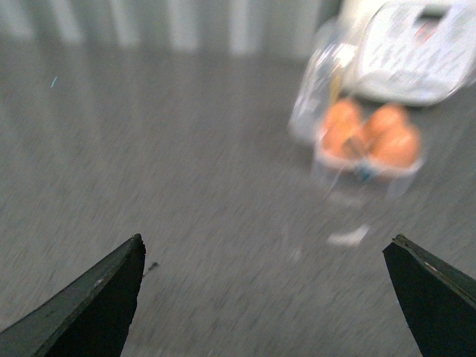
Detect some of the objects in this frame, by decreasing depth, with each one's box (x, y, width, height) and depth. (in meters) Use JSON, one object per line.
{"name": "orange fruit", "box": [364, 103, 44, 38], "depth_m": 0.313}
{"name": "orange fruit", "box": [322, 97, 40, 35], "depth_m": 0.310}
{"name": "clear plastic container", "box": [312, 144, 112, 55], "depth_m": 0.296}
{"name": "orange fruit", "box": [321, 121, 43, 38], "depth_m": 0.286}
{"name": "orange fruit", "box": [370, 124, 51, 44], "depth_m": 0.273}

